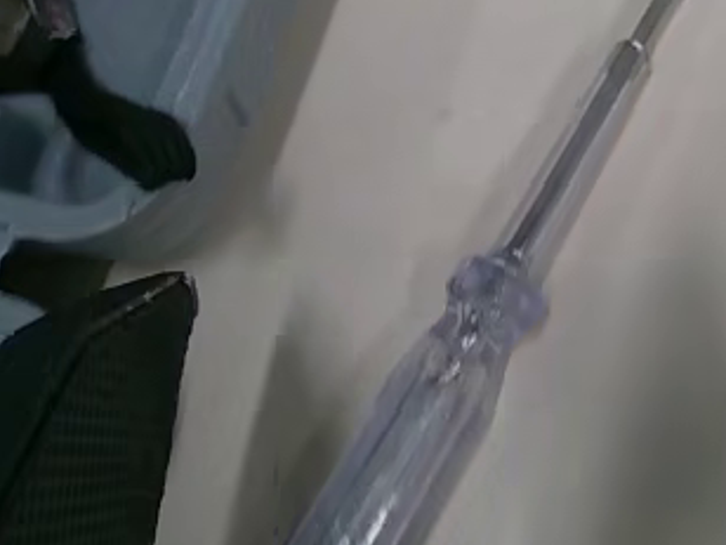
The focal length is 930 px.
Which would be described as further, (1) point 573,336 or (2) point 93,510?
(1) point 573,336

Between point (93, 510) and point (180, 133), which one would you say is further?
point (180, 133)

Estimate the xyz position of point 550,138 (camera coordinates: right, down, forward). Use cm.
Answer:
(2.6, -1.9, 12.7)

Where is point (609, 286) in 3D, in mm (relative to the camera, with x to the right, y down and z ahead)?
(32, 2, 119)

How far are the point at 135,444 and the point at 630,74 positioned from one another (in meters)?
0.082

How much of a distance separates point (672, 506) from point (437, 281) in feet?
0.135

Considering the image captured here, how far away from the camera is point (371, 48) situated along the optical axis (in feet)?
0.457

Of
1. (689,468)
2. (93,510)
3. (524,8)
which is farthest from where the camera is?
(524,8)

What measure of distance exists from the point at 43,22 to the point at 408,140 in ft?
0.184

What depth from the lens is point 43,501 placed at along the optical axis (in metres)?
0.066

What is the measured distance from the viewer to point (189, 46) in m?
0.120

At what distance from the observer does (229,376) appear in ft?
0.413

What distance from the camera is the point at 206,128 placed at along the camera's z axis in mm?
120

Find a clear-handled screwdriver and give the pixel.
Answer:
(453, 362)

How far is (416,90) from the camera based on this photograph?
5.31 inches

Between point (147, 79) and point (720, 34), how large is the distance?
8.5 cm

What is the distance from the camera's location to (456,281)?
0.117 metres

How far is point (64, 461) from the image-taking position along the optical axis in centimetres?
7.0
